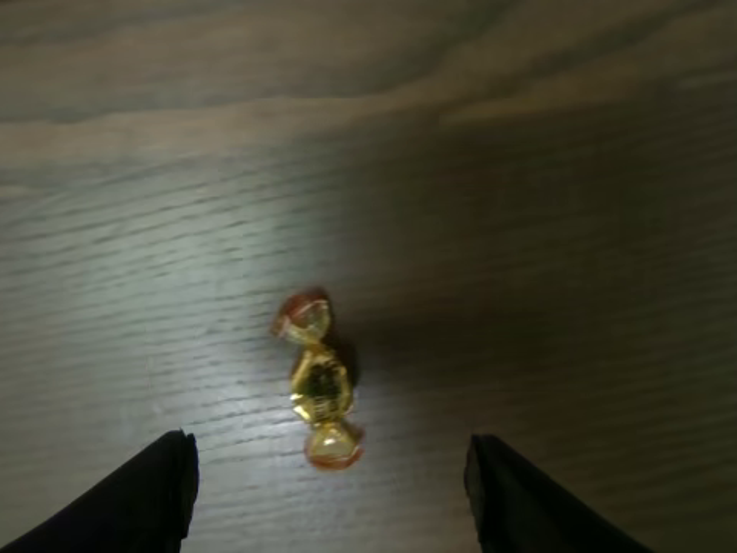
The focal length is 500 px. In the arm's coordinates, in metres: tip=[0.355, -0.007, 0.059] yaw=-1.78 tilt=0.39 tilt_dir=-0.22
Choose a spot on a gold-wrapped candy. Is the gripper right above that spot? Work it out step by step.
Gold-wrapped candy: at (321, 390)
Going straight down, the gripper lands at: (340, 354)
Gap right in the picture ≈ -0.006 m
Gap up in the picture ≈ -0.010 m
Picture right, in the arm's axes = (cos(yaw), sin(yaw)) = (cos(-1.78), sin(-1.78)) = (-0.208, -0.978)
Picture up, in the arm's axes = (-sin(yaw), cos(yaw)) = (0.978, -0.208)
Move = gap right · picture right + gap up · picture up = -0.006 · (-0.208, -0.978) + (-0.010) · (0.978, -0.208) = (-0.009, 0.008) m
Target = tip + move = (0.355, -0.007) + (-0.009, 0.008) = (0.346, 0.001) m
Length of the move = √((-0.009)² + 0.008²) = 0.012 m
Lined up (within 0.02 m)? 0.012 < 0.02, so yes
